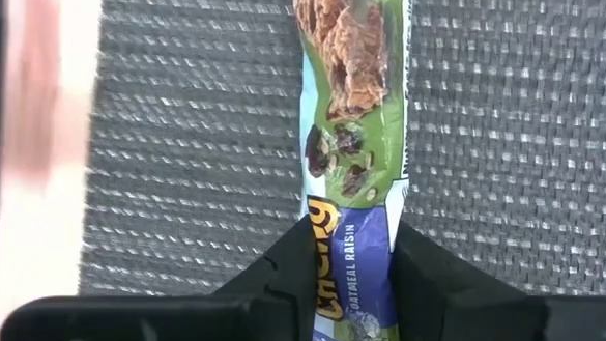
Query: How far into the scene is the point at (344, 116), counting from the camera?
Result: 0.09m
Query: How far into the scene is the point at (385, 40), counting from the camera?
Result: 0.08m
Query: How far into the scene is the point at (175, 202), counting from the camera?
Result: 0.13m
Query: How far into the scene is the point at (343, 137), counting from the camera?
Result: 0.09m
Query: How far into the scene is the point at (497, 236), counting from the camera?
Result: 0.11m
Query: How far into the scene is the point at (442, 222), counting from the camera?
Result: 0.12m
